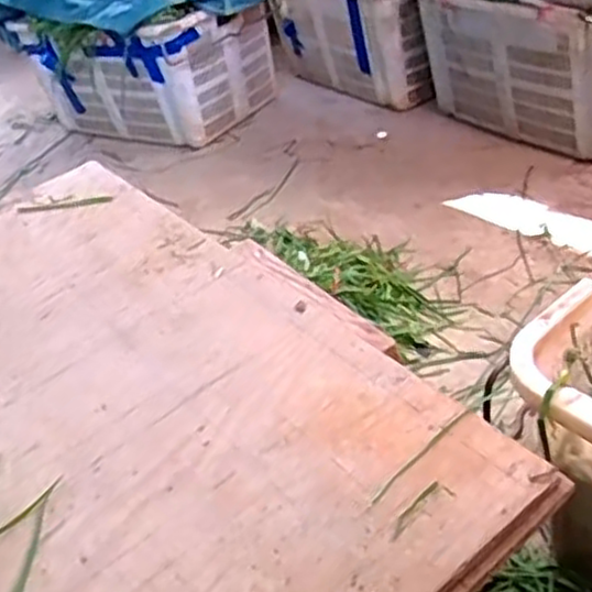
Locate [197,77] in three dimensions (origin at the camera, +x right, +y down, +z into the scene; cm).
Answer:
(-25.0, -56.0, 201.7)

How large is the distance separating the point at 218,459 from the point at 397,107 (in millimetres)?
1576

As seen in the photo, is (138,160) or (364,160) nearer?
(364,160)

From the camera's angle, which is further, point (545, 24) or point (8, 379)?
point (545, 24)

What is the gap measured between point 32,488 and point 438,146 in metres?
1.421

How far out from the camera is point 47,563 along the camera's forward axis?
653 millimetres

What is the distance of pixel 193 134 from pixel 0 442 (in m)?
1.441

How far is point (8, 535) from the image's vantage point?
68.5 cm

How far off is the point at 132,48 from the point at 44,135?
550 millimetres

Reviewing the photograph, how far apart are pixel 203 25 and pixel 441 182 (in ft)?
2.350

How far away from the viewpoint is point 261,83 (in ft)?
7.248

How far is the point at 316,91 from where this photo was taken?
7.386ft

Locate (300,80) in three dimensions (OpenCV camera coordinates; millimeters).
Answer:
(16, -650, 2350)

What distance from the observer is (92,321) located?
0.891 m

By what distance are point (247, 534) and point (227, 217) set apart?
1.219m

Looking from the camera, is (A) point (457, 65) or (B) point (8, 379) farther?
(A) point (457, 65)

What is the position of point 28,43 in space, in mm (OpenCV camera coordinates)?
(-717, -682, 2164)

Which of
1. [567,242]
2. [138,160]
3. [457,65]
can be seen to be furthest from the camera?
[138,160]

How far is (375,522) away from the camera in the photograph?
60.8 centimetres

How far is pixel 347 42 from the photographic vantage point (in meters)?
2.058

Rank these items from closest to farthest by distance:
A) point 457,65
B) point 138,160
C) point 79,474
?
point 79,474 < point 457,65 < point 138,160

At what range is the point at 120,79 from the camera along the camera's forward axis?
6.816ft

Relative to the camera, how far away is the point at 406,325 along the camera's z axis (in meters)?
1.360
